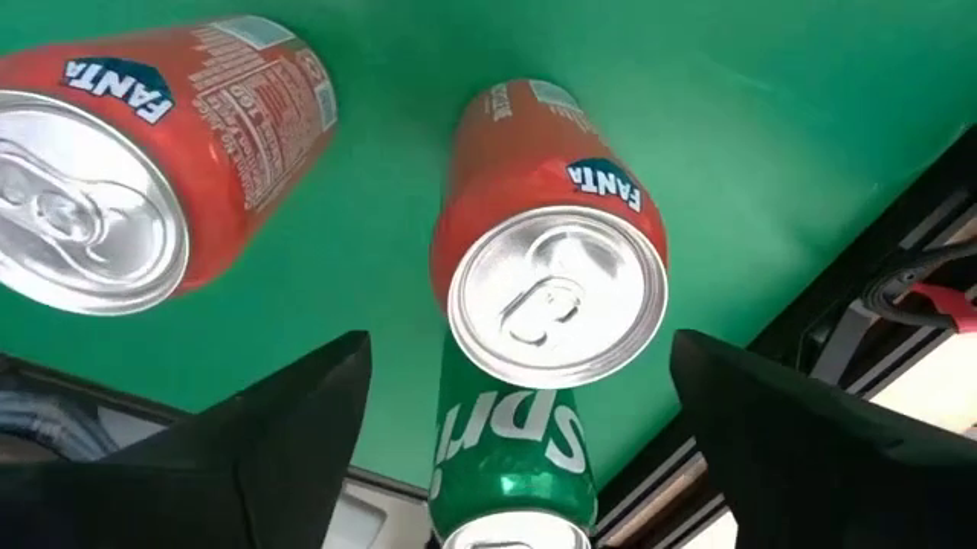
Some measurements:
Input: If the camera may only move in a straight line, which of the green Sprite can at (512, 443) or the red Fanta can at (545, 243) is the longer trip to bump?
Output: The green Sprite can
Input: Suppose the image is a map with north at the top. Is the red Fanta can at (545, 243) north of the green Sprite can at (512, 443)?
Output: Yes
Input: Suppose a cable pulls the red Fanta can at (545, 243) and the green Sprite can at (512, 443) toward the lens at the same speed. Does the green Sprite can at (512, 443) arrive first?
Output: No
